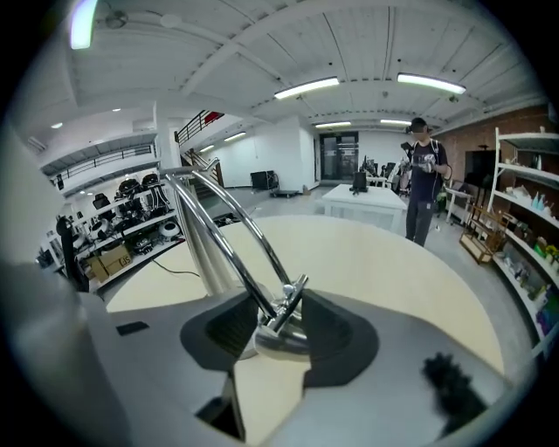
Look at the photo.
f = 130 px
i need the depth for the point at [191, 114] 4.22 m
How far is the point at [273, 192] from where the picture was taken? 4.76 m
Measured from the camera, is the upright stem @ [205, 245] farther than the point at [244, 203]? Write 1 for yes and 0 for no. 0
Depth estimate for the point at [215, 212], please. 3.41 m
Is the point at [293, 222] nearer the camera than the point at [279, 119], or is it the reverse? The point at [293, 222]
